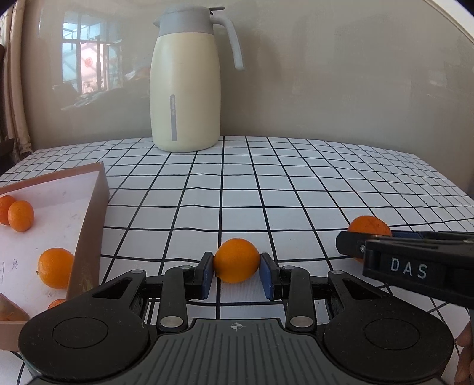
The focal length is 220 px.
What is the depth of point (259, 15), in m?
0.349
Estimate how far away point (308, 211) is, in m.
0.241
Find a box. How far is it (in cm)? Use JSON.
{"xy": [70, 201], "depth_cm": 22.6}
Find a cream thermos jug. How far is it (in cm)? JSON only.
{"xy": [185, 76], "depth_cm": 30.9}
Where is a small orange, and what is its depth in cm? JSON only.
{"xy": [237, 258], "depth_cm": 14.0}
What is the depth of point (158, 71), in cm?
30.6
